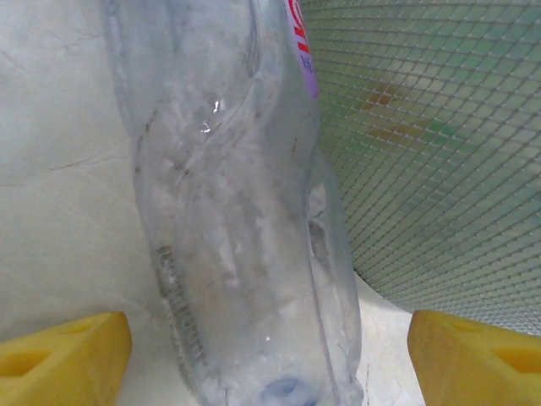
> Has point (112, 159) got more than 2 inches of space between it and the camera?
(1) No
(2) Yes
2
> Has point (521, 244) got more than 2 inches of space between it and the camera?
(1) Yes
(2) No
1
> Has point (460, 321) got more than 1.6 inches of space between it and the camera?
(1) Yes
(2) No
1
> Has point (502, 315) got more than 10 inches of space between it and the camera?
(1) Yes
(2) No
2
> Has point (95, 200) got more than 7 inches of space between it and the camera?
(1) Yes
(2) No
2
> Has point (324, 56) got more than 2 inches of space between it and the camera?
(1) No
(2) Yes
2
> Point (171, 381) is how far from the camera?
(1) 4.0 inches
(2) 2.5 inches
1
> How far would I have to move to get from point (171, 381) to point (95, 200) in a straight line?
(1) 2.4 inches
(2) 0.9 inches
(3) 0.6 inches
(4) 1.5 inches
1
